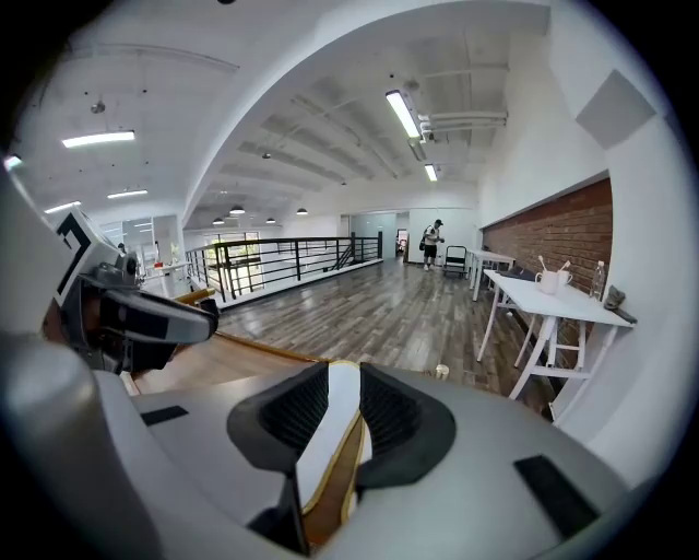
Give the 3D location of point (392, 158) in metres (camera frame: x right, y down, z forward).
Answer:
(1.405, -3.752, 4.106)

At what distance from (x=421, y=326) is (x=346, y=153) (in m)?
5.034

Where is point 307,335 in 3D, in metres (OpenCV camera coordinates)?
(-0.390, 0.527, 1.623)

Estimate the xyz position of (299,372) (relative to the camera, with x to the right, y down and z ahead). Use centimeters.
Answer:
(-2.7, 5.2, 8.8)

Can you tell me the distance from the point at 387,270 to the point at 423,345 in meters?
3.624

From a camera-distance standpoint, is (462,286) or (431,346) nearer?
(431,346)

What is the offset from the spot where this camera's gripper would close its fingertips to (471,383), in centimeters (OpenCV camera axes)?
(89.2, 64.7, 77.8)

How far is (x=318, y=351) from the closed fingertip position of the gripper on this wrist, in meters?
1.398

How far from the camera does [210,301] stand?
6.079ft

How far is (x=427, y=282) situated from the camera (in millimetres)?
3444

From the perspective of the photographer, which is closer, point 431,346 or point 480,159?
point 431,346

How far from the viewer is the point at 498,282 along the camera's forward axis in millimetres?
680

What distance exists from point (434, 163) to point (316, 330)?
4510 mm

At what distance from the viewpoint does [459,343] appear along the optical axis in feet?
4.398

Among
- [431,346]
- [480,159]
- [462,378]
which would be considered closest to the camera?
[462,378]

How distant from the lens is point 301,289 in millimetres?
3203

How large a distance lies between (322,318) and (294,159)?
5.018 meters

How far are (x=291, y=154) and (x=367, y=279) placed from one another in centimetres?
431.7

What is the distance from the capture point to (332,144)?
11.946 ft

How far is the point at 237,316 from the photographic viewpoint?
6.551 feet

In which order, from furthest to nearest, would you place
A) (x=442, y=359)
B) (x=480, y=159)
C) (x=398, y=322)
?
(x=480, y=159)
(x=398, y=322)
(x=442, y=359)

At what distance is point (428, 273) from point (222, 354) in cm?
485.8

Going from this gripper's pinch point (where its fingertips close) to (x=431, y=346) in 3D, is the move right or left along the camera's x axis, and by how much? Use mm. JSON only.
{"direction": "right", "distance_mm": 802}

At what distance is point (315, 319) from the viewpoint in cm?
195.3

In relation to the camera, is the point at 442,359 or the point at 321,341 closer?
the point at 442,359

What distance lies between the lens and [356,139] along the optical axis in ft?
10.094

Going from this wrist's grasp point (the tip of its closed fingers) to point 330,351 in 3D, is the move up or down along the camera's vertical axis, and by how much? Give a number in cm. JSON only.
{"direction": "down", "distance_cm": 53.8}
